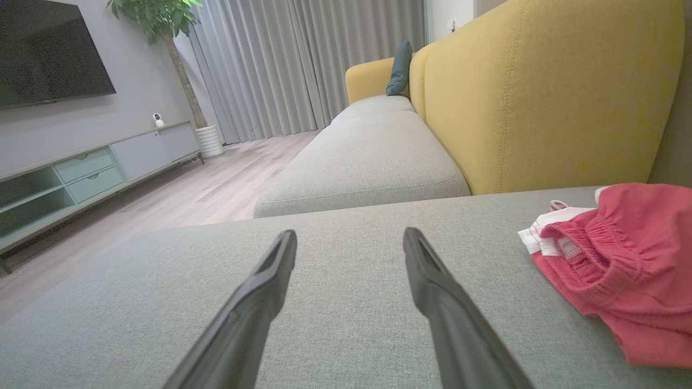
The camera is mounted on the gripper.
- camera distance difference the spot at pixel [249, 100] vs the spot at pixel [411, 163]: 3.08 m
- distance between the spot at pixel [435, 13] and the spot at pixel [246, 119]: 2.77 m
- the spot at pixel [390, 246] range from camera: 0.33 m
- the spot at pixel [348, 27] rearward offset from the spot at pixel [174, 136]: 0.52 m
- the spot at pixel [435, 13] observed depth: 2.38 m
- the spot at pixel [246, 119] camera distance: 3.89 m
- spatial distance the spot at pixel [348, 27] to the spot at pixel [174, 136]: 2.38 m
